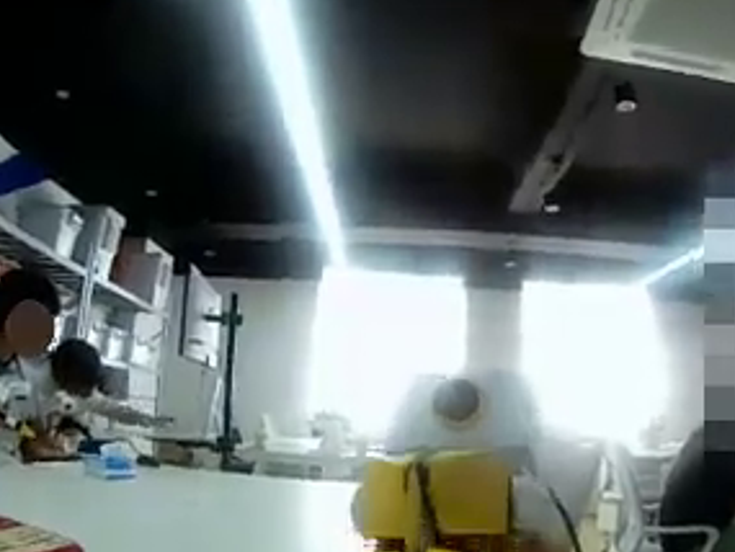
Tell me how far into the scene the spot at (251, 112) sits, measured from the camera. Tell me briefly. Around 311 centimetres.
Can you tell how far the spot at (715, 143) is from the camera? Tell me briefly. Estimated at 285 centimetres.
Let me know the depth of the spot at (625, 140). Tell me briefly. Depth: 305 centimetres.
